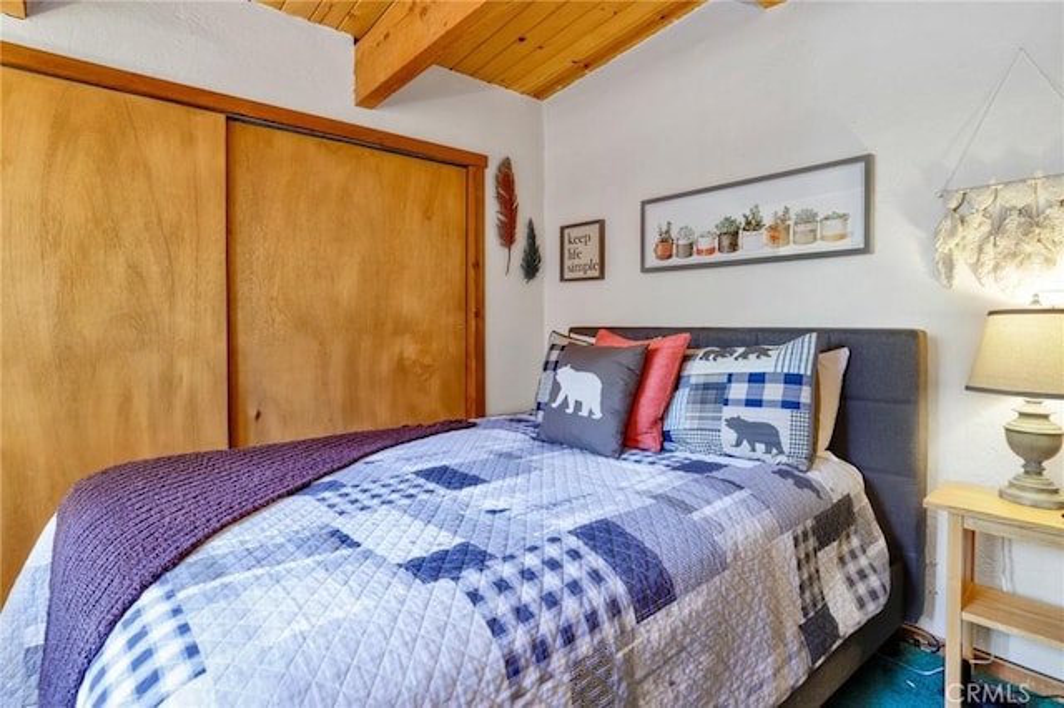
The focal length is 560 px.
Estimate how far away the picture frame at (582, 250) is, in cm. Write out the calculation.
Edges: (582, 222), (582, 281)
Real size ≈ 31.5 cm
Size in the image = 281 − 222 = 59 px
Distance from the camera = focal length × real size ÷ size in the image = 560 × 31.5 ÷ 59 = 299.0 cm
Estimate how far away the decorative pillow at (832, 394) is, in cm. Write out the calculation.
Edges: (841, 347), (818, 454)
Real size ≈ 36.6 cm
Size in the image = √((841 − 818)² + (454 − 347)²) = 109 px
Distance from the camera = focal length × real size ÷ size in the image = 560 × 36.6 ÷ 109 = 188.0 cm
